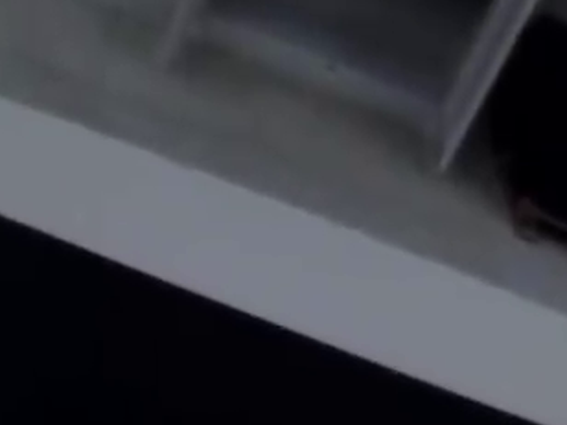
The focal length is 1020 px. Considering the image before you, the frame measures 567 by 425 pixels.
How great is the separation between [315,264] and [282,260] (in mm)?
41

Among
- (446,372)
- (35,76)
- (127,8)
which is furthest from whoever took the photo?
(127,8)

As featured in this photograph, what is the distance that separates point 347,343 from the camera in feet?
3.182

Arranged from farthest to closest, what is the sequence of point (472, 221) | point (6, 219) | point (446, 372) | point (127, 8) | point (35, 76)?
point (127, 8) → point (472, 221) → point (35, 76) → point (446, 372) → point (6, 219)

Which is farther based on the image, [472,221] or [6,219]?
[472,221]

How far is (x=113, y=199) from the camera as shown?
3.367 ft

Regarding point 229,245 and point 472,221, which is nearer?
point 229,245

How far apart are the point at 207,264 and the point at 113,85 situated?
2.165 metres

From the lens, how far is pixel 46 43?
3.152 m

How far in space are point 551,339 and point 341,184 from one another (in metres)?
1.948

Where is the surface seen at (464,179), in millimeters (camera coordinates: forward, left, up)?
(3509, -631, 120)

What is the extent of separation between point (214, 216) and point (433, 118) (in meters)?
2.766

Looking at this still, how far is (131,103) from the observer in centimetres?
298.9

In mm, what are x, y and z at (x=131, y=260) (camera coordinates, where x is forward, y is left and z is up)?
(947, 143, -44)

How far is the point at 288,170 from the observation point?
3.020 meters

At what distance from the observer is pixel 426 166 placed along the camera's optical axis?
345.4 centimetres

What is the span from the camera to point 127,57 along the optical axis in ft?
10.767

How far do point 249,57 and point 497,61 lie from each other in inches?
37.22

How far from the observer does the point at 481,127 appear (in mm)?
4053

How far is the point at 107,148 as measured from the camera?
3.668 ft

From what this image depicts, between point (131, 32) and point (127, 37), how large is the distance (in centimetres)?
5.9

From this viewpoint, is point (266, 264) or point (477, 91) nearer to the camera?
point (266, 264)

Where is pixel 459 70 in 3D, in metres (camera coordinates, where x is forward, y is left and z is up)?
(3.705, -0.648, 0.534)
